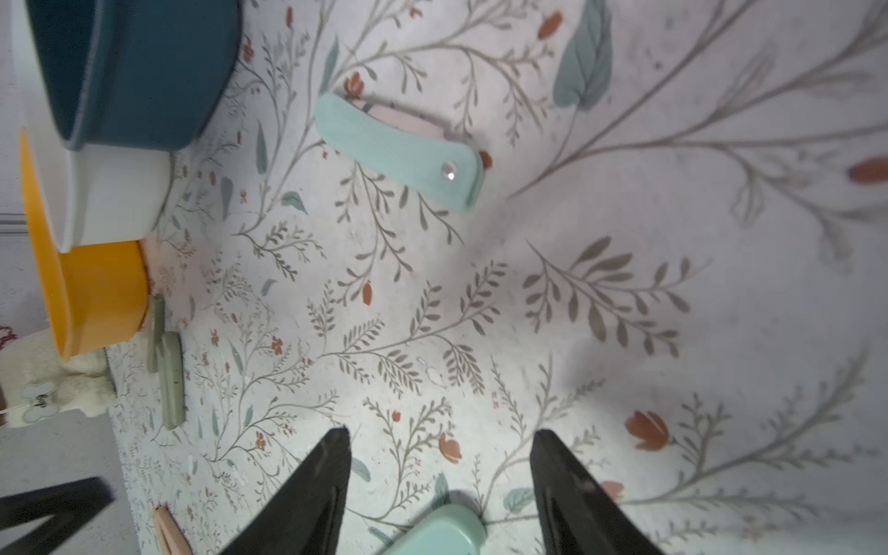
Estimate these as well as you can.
The hand-frame displacement from the fingertips to the blue bin at (134,81) is 180 millimeters to the left, 100 millimeters up and 143 millimeters forward.
